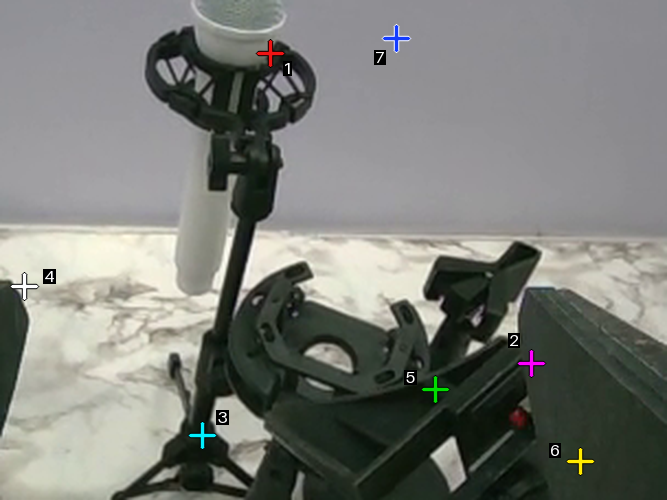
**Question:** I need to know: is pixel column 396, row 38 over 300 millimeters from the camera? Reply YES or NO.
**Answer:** YES

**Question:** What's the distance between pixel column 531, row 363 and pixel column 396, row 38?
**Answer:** ~621 millimeters

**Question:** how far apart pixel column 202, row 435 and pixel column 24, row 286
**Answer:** ~246 millimeters

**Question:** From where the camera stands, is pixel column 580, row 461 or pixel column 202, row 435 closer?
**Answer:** Pixel column 580, row 461

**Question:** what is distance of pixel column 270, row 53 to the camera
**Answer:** ~466 millimeters

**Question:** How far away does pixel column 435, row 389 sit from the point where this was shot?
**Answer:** ~392 millimeters

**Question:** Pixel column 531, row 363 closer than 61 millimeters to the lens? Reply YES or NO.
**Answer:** NO

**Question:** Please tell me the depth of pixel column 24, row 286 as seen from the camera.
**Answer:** ~701 millimeters

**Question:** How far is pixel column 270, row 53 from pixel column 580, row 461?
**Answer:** ~379 millimeters

